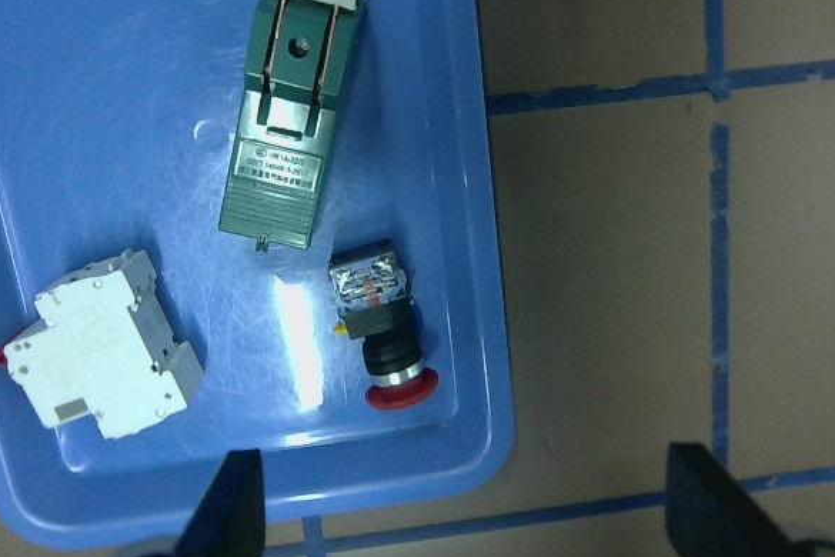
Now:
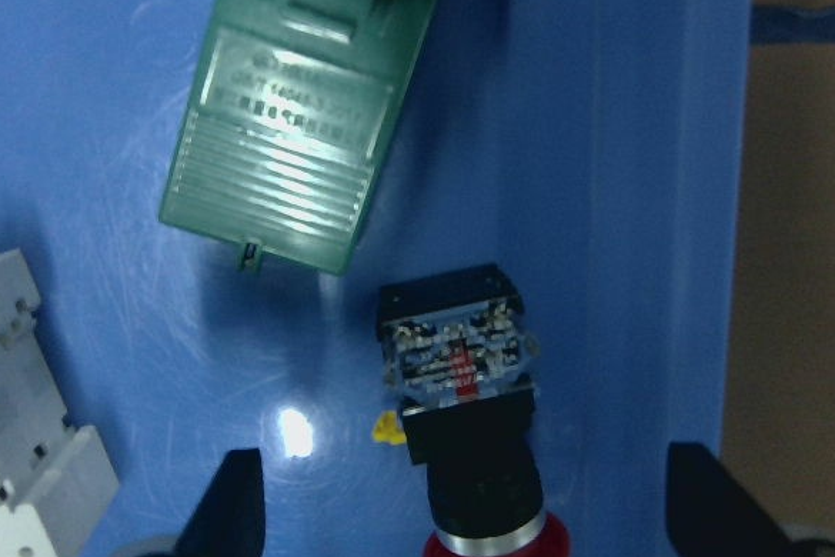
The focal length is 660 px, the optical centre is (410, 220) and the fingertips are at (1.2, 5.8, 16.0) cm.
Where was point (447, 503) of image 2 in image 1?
[371, 359]
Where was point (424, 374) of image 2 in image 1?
[351, 294]
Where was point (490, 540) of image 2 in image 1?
[395, 374]
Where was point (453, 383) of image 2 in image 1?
[366, 298]
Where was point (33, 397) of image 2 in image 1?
[159, 325]
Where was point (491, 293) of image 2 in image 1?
[381, 252]
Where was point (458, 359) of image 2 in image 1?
[367, 285]
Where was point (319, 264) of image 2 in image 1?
[295, 244]
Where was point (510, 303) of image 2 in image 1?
[390, 256]
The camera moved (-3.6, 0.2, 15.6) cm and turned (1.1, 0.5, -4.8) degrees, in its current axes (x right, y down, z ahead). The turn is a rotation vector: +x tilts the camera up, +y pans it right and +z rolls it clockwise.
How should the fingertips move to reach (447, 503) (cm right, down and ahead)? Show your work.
In image 1: (371, 359)
Lens distortion: small
Corrected for the turn = (371, 359) rotated by (-1.1, -0.5, 4.8) degrees = (353, 368)
Shift in y = 368 - 503 = -135 px
Pixels from centre = 368 - 220 = 148 px
Depth = (focal length * move down - pixels from centre * move ahead) / shift = (660 * 0.2 - 148 * 15.6) / (-135) = (132 - 2308.8) / (-135) = -2176.8 / (-135) = 16.1 cm
Right of the camera = (x - centre x) * depth / focal length = (447 - 410) * 16.1 / 660 = 0.9 cm
Down from the camera = (y - centre y) * depth / focal length = (503 - 220) * 16.1 / 660 = 6.9 cm
From the fingertips = (right, down, depth) - fingertips = (0.9, 6.9, 16.1) - (1.2, 5.8, 16.0) = (-0.3, 1.1, 0.1) cm
Between the fingers? maybe
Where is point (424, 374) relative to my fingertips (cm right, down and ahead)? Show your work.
In image 1: (351, 294)
Lens distortion: small
Corrected for the turn = (351, 294) rotated by (-1.1, -0.5, 4.8) degrees = (339, 301)
Shift in x = 339 - 424 = -85 px
Pixels from centre = 339 - 410 = -71 px
Depth = (focal length * move right - pixels from centre * move ahead) / shift = (660 * (-3.6) - (-71) * 15.6) / (-85) = (-2376 - (-1107.6)) / (-85) = -1268.4 / (-85) = 14.9 cm
Right of the camera = (x - centre x) * depth / focal length = (424 - 410) * 14.9 / 660 = 0.3 cm
Down from the camera = (y - centre y) * depth / focal length = (374 - 220) * 14.9 / 660 = 3.5 cm
From the fingertips = (right, down, depth) - fingertips = (0.3, 3.5, 14.9) - (1.2, 5.8, 16.0) = (-0.9, -2.3, -1.1) cm
Between the fingers? no
